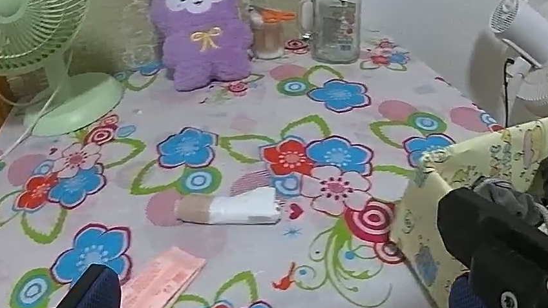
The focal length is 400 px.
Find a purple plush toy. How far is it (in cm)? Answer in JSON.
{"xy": [202, 24], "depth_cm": 55.4}
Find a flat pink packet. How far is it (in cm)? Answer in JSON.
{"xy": [162, 292], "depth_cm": 30.0}
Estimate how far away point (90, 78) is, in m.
0.603
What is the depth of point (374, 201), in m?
0.373
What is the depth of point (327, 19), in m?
0.591
